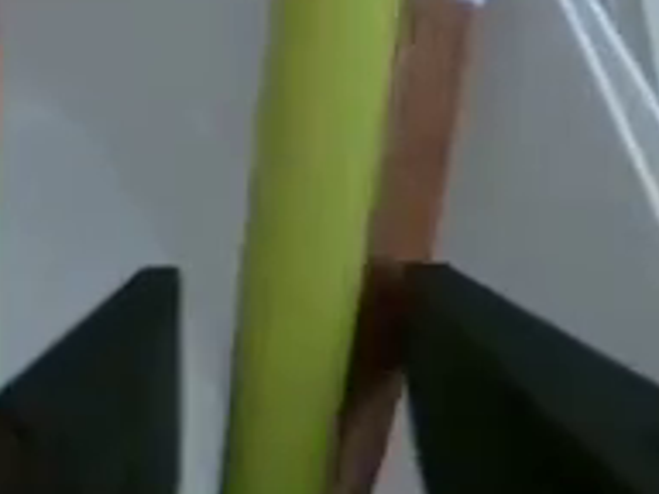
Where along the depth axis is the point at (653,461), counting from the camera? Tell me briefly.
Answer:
Estimated at 0.071 meters.
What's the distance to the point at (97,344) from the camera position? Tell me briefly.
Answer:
Estimated at 0.085 meters.
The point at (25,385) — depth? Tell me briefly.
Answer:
It's roughly 0.077 meters from the lens.
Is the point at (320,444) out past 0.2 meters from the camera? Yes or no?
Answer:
no
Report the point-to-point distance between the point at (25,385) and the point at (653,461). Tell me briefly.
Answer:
It's about 0.041 meters.
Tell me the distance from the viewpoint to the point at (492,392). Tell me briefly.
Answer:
Looks like 0.085 meters.
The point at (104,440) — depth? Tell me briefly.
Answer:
Estimated at 0.071 meters.
